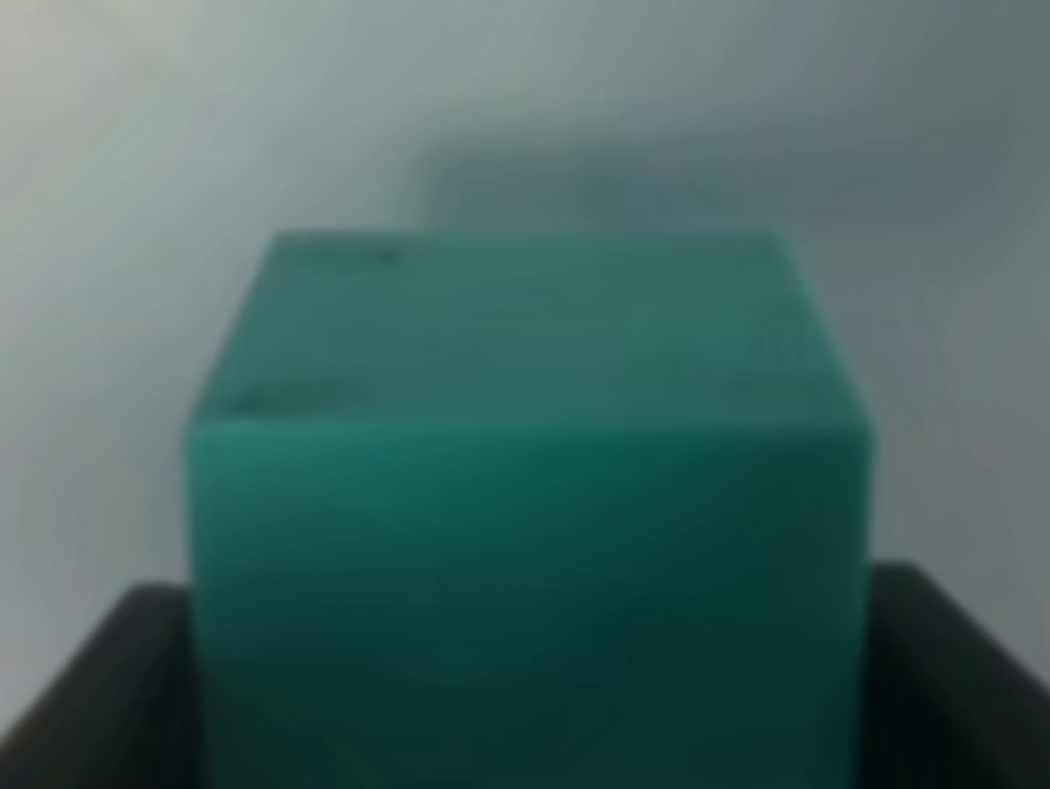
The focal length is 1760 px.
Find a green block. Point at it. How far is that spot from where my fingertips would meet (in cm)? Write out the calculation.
Where the fingertips would meet: at (483, 674), depth ~ 12.0 cm
Green block: at (529, 494), depth ~ 10.2 cm
Ahead = object depth - fingertip depth = 10.2 - 12.0 = -1.8 cm
Right of the fingertips ~ 0.2 cm
Down from the fingertips ~ -1.5 cm
Straight-line distance = sqrt(ahead**2 + right**2 + down**2) = sqrt((-1.8)**2 + 0.2**2 + (-1.5)**2) = 2.4 cm
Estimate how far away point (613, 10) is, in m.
0.171
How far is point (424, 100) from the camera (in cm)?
17.2
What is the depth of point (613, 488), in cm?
10.2
